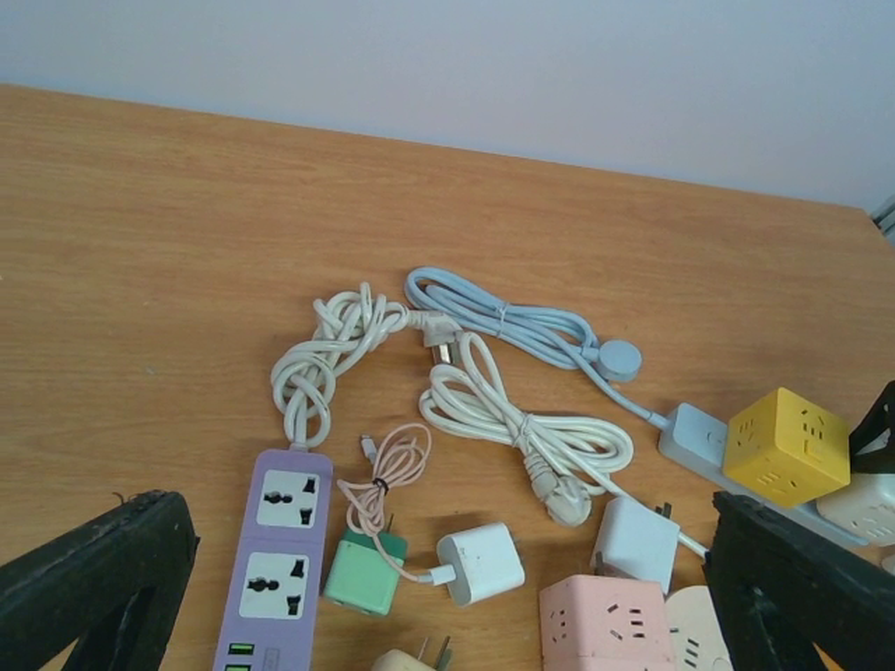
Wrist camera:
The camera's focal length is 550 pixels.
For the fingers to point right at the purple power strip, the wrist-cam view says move down.
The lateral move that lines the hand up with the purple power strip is 0.097 m to the left.
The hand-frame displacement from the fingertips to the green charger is 0.051 m to the left, 0.201 m down and 0.152 m forward.
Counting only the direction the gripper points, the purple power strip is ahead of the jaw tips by 0.139 m.
